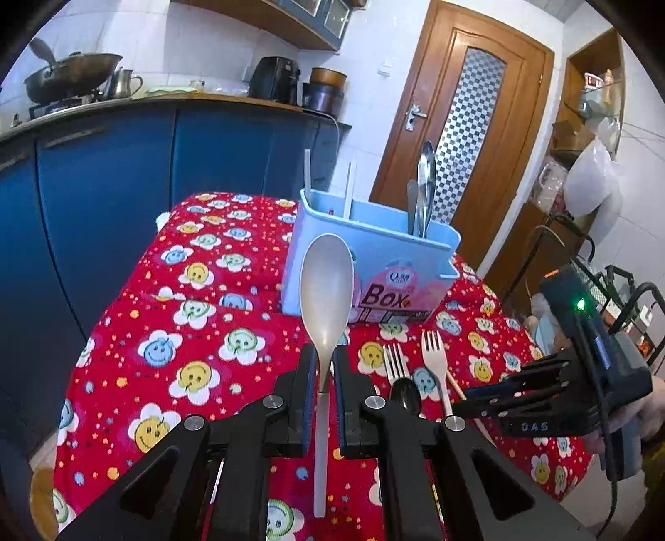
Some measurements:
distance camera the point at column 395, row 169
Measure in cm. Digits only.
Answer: 144.9
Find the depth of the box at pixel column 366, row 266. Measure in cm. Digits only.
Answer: 22.6
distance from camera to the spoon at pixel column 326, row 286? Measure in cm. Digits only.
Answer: 12.6
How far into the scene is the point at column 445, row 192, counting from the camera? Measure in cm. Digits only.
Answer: 140.8
